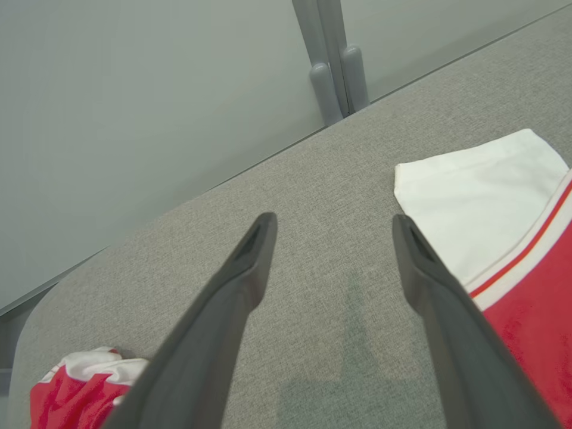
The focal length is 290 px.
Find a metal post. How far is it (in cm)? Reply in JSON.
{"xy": [332, 59], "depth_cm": 53.7}
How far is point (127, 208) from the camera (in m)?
0.611
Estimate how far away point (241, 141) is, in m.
0.598
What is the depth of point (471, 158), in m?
0.245
